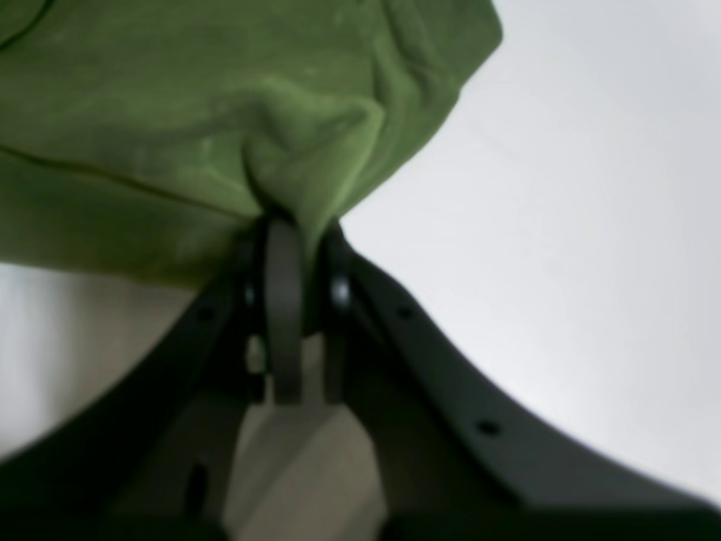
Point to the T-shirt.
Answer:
(127, 124)

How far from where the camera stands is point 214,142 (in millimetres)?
110

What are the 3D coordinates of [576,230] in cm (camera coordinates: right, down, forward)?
(5.8, -1.1, 12.8)

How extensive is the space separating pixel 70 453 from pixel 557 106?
141mm

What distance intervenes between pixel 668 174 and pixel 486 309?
6.3cm

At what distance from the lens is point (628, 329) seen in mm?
125

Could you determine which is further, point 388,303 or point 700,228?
point 700,228

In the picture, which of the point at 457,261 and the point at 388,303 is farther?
the point at 457,261

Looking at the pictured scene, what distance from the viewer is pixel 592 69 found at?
136 mm

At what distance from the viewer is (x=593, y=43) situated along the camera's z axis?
138 millimetres

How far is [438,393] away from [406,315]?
0.071ft

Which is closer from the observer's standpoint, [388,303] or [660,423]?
[388,303]

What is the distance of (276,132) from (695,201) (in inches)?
4.53

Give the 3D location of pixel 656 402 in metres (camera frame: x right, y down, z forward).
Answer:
(0.076, 0.034, 0.124)

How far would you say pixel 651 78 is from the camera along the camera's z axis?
137mm

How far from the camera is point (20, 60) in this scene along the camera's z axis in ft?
0.36

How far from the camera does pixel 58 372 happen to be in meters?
0.11

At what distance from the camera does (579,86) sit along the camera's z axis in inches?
5.31
